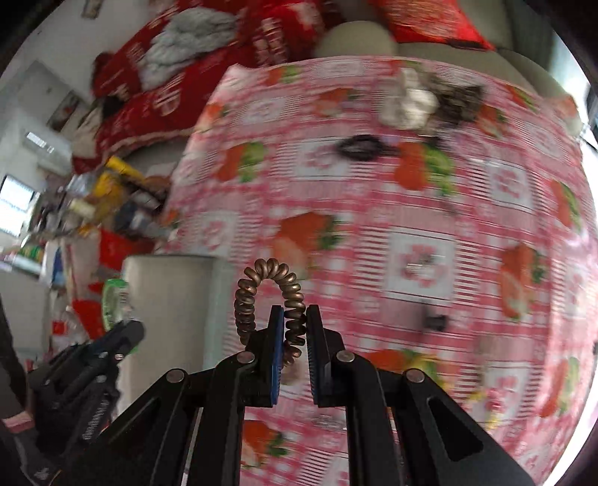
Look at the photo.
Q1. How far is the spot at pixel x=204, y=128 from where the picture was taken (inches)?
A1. ~15 in

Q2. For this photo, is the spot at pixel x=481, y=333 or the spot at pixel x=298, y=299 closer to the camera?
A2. the spot at pixel x=298, y=299

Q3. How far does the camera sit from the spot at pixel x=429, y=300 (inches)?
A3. ~7 in

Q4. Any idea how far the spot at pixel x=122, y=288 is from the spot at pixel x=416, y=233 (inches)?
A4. ~12 in

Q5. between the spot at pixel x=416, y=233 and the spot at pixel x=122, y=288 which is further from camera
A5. the spot at pixel x=416, y=233

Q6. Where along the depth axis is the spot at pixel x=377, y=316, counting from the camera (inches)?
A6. ~8 in

